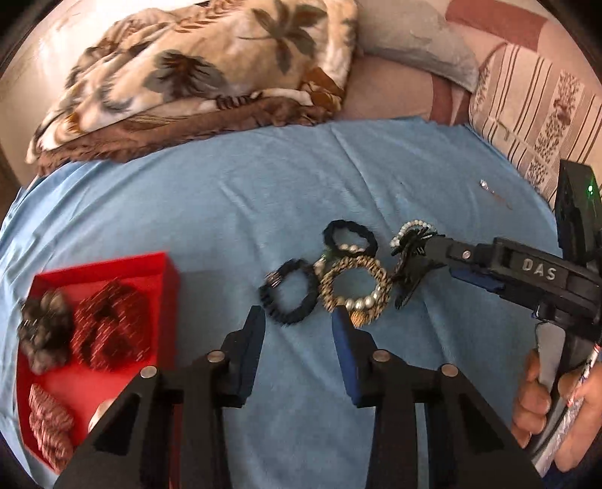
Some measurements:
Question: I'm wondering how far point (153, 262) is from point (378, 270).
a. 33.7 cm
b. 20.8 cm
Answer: b

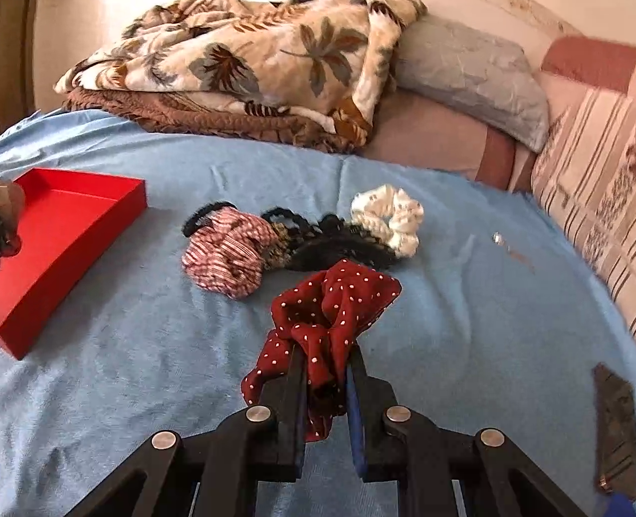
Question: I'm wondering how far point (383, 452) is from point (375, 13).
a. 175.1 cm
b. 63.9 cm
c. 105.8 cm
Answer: b

